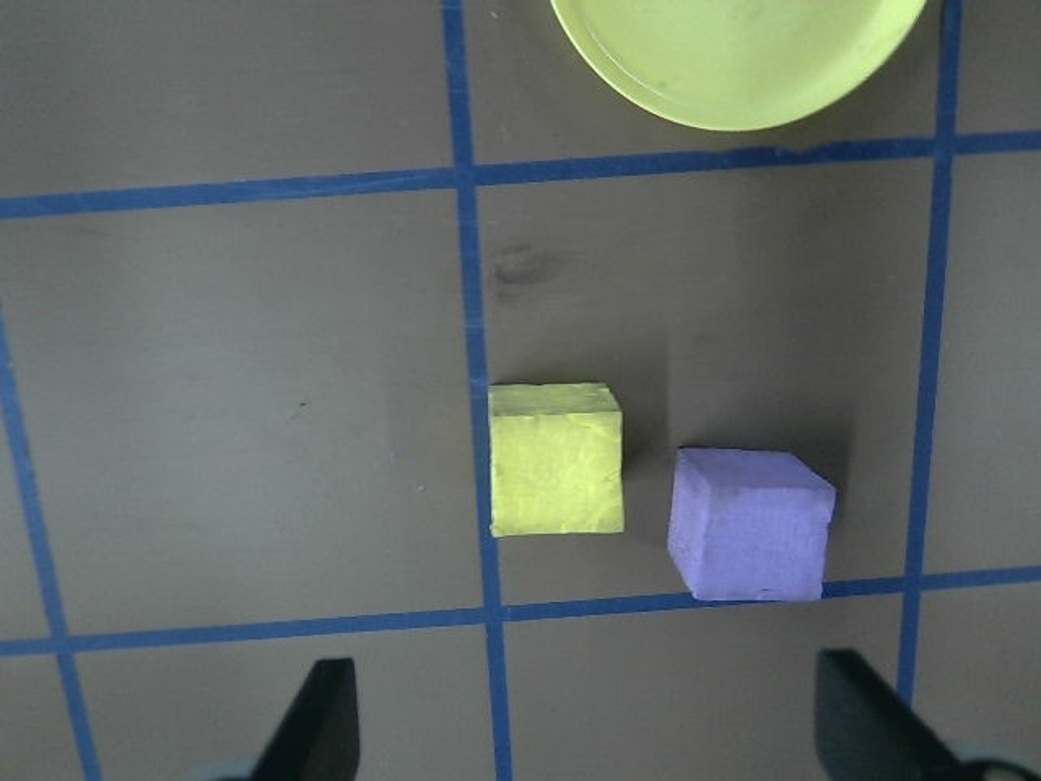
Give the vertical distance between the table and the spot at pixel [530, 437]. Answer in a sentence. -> Its height is 61 millimetres.
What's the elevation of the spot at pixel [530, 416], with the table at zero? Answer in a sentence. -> It's 60 millimetres up.
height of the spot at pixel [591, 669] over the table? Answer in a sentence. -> Its height is 0 millimetres.
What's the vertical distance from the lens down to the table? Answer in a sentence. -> The camera is at 381 millimetres.
